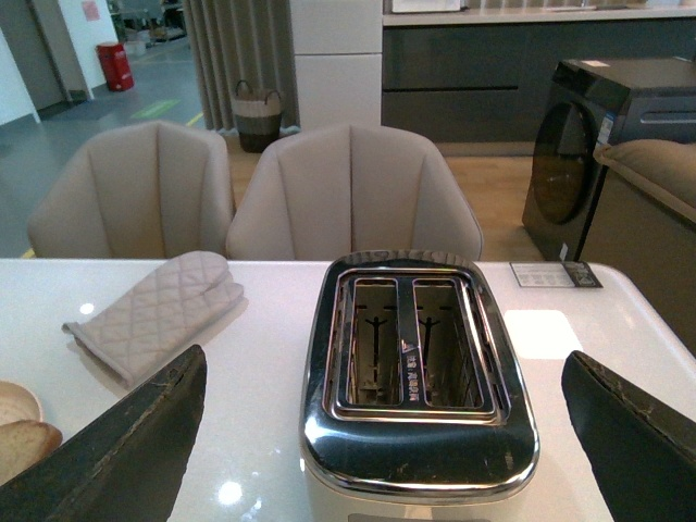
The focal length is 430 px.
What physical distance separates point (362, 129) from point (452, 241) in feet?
0.965

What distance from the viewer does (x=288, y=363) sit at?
56.9 centimetres

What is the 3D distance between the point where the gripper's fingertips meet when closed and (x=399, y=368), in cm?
21.7

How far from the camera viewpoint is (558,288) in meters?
0.693

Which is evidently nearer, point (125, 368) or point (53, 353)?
point (125, 368)

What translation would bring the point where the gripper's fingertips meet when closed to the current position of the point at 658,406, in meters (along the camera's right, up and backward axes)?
(0.049, -0.003, 0.021)

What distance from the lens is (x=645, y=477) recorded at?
0.076 m

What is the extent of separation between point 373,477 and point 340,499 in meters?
0.025

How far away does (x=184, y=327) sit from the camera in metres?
0.584

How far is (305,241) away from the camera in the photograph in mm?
903

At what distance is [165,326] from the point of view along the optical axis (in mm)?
584

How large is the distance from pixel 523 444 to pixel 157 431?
0.236 m

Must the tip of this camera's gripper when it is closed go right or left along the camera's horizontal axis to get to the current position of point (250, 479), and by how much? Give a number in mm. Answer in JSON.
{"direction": "left", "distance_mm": 107}

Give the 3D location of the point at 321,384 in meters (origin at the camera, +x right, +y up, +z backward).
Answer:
(-0.018, -0.081, -0.295)

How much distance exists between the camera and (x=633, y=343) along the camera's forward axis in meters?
0.593

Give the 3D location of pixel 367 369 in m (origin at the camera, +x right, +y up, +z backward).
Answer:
(0.019, -0.105, -0.440)

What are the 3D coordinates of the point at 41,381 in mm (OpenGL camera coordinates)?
(-389, -146, -545)

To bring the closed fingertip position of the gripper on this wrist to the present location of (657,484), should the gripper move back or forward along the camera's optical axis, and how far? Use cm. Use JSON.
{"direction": "back", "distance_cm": 2.7}

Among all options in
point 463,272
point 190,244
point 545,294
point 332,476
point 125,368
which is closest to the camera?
point 332,476

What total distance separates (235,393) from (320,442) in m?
0.301

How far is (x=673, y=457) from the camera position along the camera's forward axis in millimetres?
70

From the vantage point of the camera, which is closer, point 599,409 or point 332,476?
point 599,409

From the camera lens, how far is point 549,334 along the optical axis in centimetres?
60.9

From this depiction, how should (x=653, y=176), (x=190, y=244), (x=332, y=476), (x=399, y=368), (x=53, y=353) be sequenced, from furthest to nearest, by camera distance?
(x=653, y=176), (x=190, y=244), (x=53, y=353), (x=399, y=368), (x=332, y=476)

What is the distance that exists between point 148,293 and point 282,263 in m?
0.227

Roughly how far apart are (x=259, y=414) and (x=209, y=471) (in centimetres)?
8.1

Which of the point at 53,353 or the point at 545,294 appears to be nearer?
the point at 53,353
